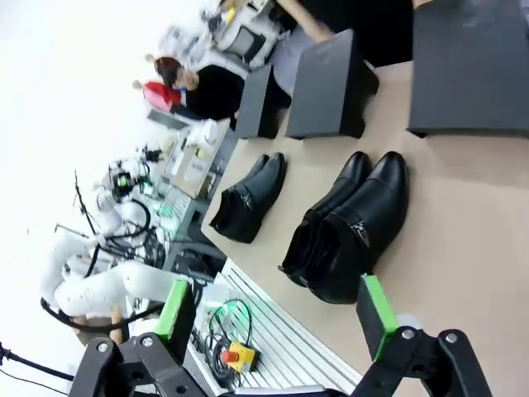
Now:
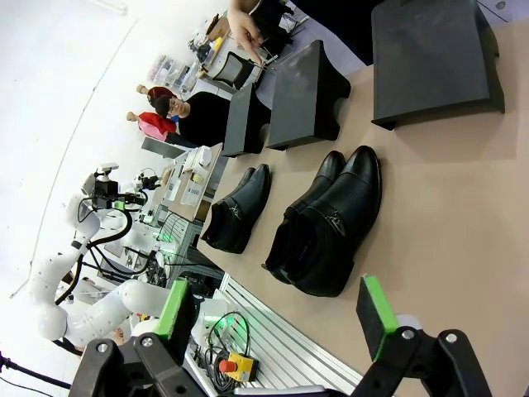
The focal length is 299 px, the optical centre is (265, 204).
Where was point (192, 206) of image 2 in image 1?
[195, 182]
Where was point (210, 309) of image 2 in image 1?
[212, 295]
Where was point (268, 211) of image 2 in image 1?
[281, 202]
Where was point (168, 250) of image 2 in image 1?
[168, 226]
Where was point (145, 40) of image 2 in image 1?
[156, 10]
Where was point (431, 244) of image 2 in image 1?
[455, 265]
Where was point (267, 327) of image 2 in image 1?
[270, 318]
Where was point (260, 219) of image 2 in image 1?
[272, 210]
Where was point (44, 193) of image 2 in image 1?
[44, 160]
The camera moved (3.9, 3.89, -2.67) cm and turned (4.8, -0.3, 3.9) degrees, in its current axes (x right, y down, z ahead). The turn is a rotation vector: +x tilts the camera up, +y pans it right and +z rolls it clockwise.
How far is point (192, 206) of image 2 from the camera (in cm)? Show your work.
Match in image 1: (195, 182)
Lens distortion: small
With the camera's turn undone = (195, 182) rotated by (-4.8, 0.3, -3.9) degrees = (196, 212)
Shift in y = 212 - 206 = 6 px, too small to triangulate
Estimated depth: about 218.3 cm
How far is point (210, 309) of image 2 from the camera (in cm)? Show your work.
Match in image 1: (212, 295)
Lens distortion: too large to triangulate
Estimated depth: about 103.6 cm
